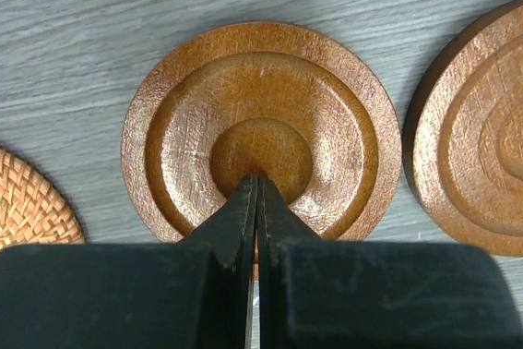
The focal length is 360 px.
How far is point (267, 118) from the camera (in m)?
0.14
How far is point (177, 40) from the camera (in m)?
0.13
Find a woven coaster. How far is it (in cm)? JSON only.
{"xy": [13, 207], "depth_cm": 15.2}
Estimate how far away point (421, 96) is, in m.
0.14
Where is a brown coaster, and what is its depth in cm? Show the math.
Position in the image: (271, 100)
Edge pixels: (122, 132), (397, 129)
Apparent size = √((397 - 122)² + (132 - 129)²) = 275 px
True size ≈ 10.2 cm
Depth = focal length · true size / apparent size = 360 · 10.2 / 275 = 13.4 cm
